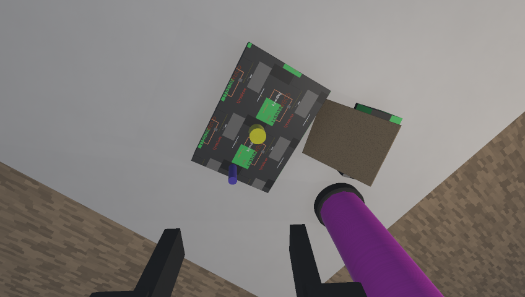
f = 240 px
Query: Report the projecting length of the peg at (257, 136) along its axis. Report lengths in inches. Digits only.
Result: 0.9
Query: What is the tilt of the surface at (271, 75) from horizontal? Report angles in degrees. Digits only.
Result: 0
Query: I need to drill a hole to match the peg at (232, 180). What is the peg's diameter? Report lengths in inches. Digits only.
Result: 0.5
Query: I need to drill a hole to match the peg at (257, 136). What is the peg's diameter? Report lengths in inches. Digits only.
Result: 0.9
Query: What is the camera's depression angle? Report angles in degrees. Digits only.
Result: 68
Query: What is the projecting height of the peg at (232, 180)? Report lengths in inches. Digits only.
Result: 1.6
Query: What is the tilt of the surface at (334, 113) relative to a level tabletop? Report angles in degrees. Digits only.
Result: 43
